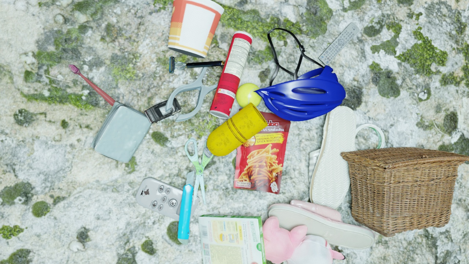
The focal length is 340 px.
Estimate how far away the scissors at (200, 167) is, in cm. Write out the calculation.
Edges: (194, 139), (205, 204)
Physical size parallel to the image plane ≈ 16.9 cm
Size in pixels = √((205 − 194)² + (204 − 139)²) = 66 px
Distance = focal length × physical size ÷ size in pixels = 340 × 16.9 ÷ 66 = 87.1 cm
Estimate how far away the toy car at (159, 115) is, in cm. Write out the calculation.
Edges: (147, 117), (178, 103)
Physical size parallel to the image plane ≈ 8.4 cm
Size in pixels = √((178 − 147)² + (117 − 103)²) = 34 px
Distance = focal length × physical size ÷ size in pixels = 340 × 8.4 ÷ 34 = 84.0 cm
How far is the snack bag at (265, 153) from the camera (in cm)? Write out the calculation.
Edges: (267, 112), (255, 190)
Physical size parallel to the image plane ≈ 20.2 cm
Size in pixels = √((267 − 255)² + (190 − 112)²) = 79 px
Distance = focal length × physical size ÷ size in pixels = 340 × 20.2 ÷ 79 = 86.9 cm
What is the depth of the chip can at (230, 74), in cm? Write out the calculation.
Edges: (245, 31), (218, 117)
Physical size parallel to the image plane ≈ 22.2 cm
Size in pixels = √((245 − 218)² + (117 − 31)²) = 90 px
Distance = focal length × physical size ÷ size in pixels = 340 × 22.2 ÷ 90 = 83.9 cm
